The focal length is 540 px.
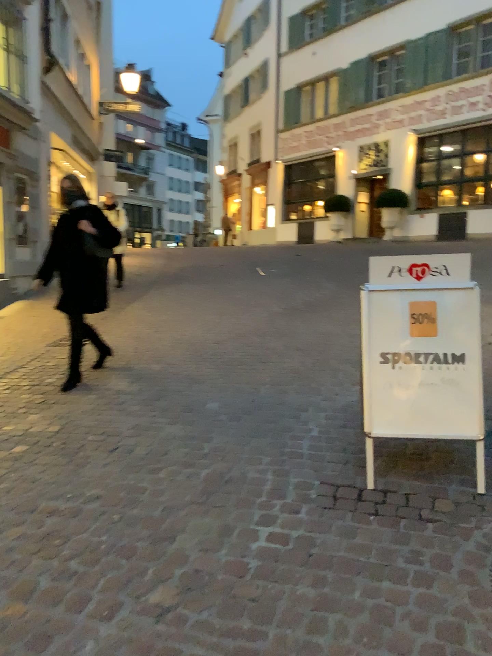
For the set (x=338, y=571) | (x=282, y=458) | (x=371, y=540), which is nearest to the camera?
(x=338, y=571)

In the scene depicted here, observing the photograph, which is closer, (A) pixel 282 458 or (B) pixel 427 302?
(B) pixel 427 302

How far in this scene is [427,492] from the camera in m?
2.50

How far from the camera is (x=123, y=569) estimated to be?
2055 millimetres

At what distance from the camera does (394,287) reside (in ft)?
8.76

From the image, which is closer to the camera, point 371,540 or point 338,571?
point 338,571

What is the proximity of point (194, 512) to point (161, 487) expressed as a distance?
312mm

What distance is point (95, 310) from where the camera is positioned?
14.5 ft

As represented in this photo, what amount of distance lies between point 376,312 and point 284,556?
122cm

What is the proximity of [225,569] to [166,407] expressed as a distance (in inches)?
70.5

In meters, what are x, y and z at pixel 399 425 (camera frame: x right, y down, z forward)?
(0.74, 0.50, 2.57)

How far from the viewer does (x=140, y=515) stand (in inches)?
95.4

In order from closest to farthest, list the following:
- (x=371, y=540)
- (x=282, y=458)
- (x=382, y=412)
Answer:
(x=371, y=540), (x=382, y=412), (x=282, y=458)

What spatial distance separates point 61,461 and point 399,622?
1994 mm

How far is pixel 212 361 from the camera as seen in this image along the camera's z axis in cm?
479

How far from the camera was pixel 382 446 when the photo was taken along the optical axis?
9.41 feet

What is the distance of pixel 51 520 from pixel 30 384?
232cm

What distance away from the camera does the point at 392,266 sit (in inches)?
106

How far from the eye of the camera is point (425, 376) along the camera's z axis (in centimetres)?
258

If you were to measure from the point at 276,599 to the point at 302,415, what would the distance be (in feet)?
5.49

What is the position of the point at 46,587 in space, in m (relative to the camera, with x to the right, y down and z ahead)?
(-0.73, 0.98, 1.98)

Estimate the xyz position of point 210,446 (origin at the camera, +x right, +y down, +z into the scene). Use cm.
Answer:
(-20, 72, 310)
